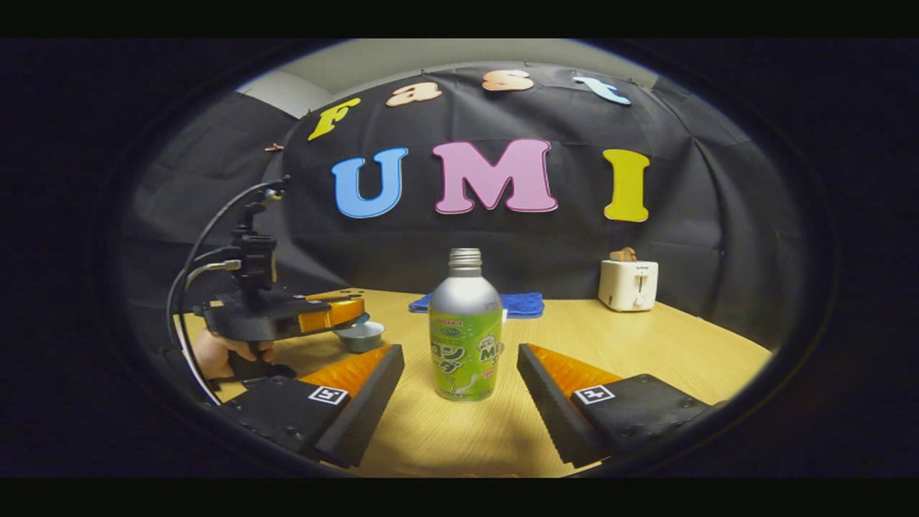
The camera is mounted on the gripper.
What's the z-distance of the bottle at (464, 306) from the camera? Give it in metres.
Around 0.163 metres.
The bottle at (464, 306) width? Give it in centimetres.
Around 5.7 centimetres.
